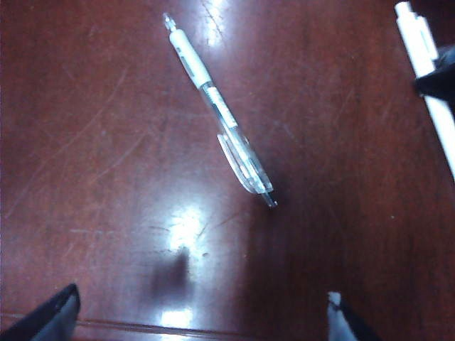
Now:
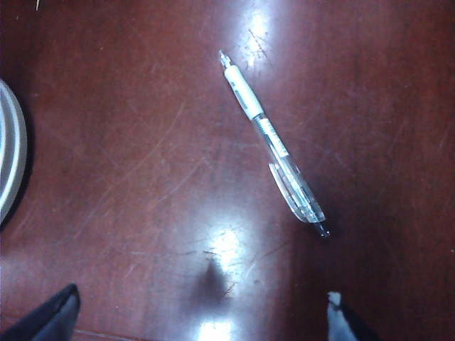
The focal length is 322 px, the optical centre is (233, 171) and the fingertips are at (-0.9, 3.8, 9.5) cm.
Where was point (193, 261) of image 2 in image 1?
[138, 236]
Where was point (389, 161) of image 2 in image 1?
[335, 131]
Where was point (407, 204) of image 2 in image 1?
[351, 173]
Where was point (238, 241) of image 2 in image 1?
[186, 215]
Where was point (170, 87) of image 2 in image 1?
[110, 51]
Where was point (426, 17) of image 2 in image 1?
out of view
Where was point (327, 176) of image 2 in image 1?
[275, 147]
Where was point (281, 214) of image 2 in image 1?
[230, 186]
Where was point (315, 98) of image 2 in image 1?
[264, 68]
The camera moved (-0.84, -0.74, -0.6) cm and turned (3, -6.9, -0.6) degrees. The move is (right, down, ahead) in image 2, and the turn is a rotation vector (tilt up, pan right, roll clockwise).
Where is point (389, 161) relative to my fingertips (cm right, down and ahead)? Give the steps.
Match in image 1: (335, 131)
Lens distortion: small
Corrected for the turn = (335, 131) rotated by (-3, 6.9, 0.6) degrees = (379, 148)
Disparity in y = 148 - 161 = -13 px
Pixels from centre = 148 - 171 = -23 px
Depth = (focal length * move down - pixels from centre * move ahead) / disparity = (322 * (-0.74) - (-23) * (-0.6)) / (-13) = (-238.28 - 13.8) / (-13) = -252.08 / (-13) = 19.4 cm
Right of the camera = (x - centre x) * depth / focal length = (389 - 233) * 19.4 / 322 = 9.4 cm
Down from the camera = (y - centre y) * depth / focal length = (161 - 171) * 19.4 / 322 = -0.6 cm
From the fingertips = (right, down, depth) - fingertips = (9.4, -0.6, 19.4) - (-0.9, 3.8, 9.5) = (10.3, -4.4, 9.9) cm
Between the fingers? no
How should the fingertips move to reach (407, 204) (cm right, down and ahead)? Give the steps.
Match in image 1: (351, 173)
Lens distortion: small
Corrected for the turn = (351, 173) rotated by (-3, 6.9, 0.6) degrees = (397, 192)
Disparity in y = 192 - 204 = -12 px
Pixels from centre = 192 - 171 = 21 px
Depth = (focal length * move down - pixels from centre * move ahead) / disparity = (322 * (-0.74) - 21 * (-0.6)) / (-12) = (-238.28 - (-12.6)) / (-12) = -225.68 / (-12) = 18.8 cm
Right of the camera ≈ 10.0 cm
Down from the camera ≈ 1.9 cm
From the fingertips = (right, down, depth) - fingertips = (10.0, 1.9, 18.8) - (-0.9, 3.8, 9.5) = (10.9, -1.9, 9.3) cm
Between the fingers? no
